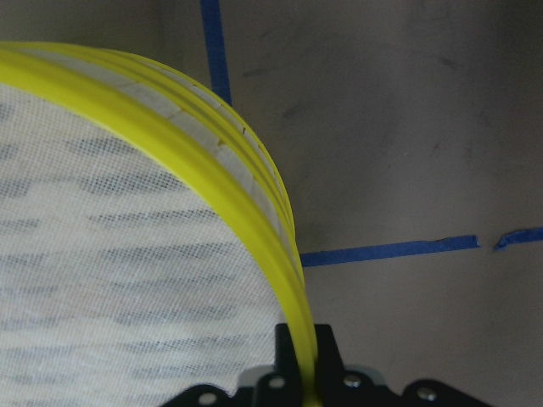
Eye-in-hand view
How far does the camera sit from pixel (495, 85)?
roughly 22.8 cm
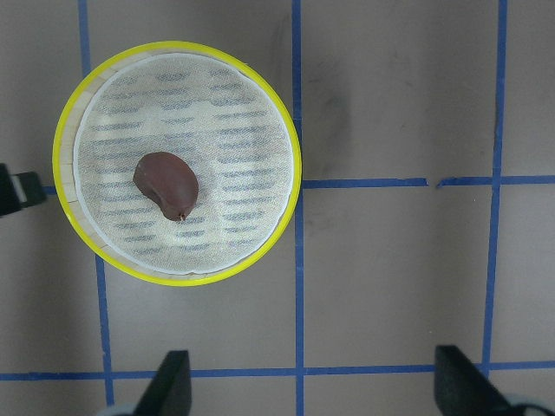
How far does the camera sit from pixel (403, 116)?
roughly 46.7 cm
